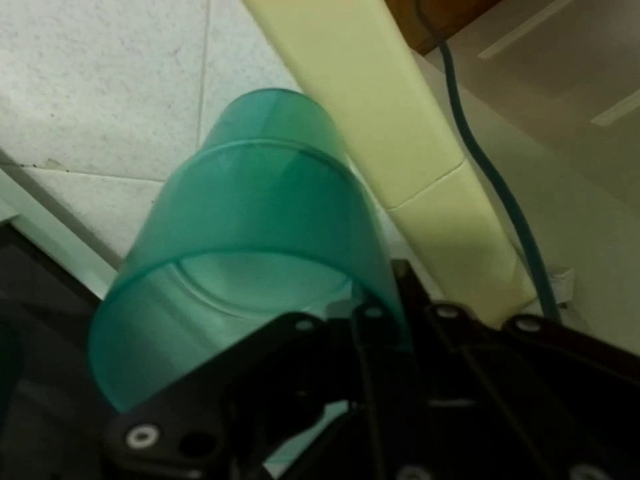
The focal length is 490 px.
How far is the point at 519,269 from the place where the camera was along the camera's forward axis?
0.327 m

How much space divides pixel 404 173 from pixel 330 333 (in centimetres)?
16.8

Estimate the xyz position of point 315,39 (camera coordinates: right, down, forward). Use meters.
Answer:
(-0.003, -0.094, 0.229)

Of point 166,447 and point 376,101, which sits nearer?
point 166,447

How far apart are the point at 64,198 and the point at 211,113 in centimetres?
9.2

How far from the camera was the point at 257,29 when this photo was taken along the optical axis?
8.79 inches

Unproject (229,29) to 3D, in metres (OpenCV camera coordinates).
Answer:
(-0.042, -0.096, 0.221)

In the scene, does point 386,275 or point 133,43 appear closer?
point 386,275

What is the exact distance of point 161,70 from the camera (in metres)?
0.226

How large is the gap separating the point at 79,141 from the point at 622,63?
0.783 m

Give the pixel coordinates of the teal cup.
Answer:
[261,207]

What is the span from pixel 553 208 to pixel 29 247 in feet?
1.373

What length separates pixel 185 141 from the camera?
246mm

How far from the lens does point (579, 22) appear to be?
2.858 ft

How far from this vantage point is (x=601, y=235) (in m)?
0.418

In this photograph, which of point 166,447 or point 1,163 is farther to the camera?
point 1,163

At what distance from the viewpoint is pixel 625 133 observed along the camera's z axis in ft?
2.139

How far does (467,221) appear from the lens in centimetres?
30.0
